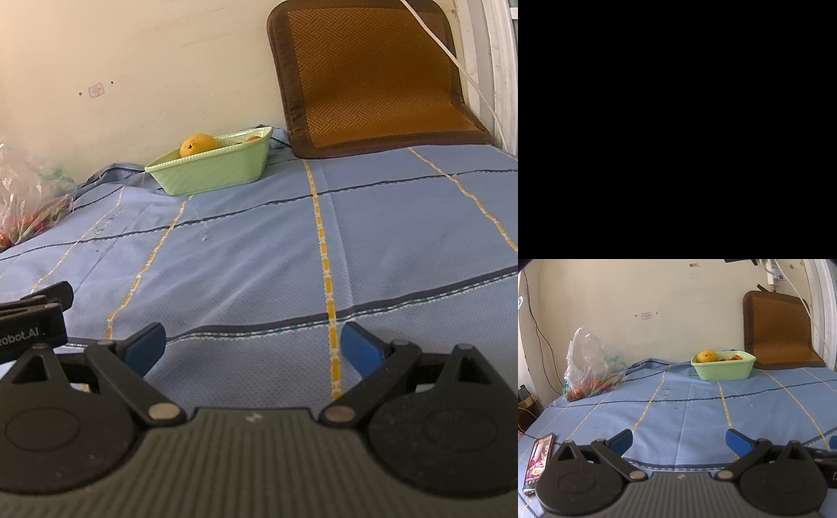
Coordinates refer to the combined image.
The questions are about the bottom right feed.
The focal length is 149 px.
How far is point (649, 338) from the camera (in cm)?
50.6
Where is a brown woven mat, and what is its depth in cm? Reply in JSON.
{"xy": [779, 330], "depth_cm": 44.5}
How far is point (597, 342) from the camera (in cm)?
39.8
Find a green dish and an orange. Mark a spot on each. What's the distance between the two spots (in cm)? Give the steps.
Green dish: pixel (723, 371), depth ≈ 35.0 cm
Orange: pixel (706, 356), depth ≈ 43.6 cm
Gap across the image ≈ 6.7 cm
Depth gap = 43.6 - 35.0 = 8.6 cm
Distance = √(gap across the image² + depth gap²) = √(6.7² + 8.6²) = 10.9 cm
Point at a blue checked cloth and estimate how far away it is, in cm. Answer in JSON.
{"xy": [697, 410], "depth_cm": 26.8}
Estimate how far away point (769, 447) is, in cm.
7.4
